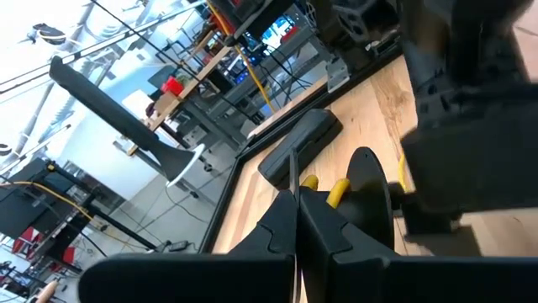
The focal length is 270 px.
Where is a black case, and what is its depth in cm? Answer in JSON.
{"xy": [316, 130], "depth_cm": 45.0}
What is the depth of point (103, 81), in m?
4.758
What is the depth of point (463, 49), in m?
0.127
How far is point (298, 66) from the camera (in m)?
2.215
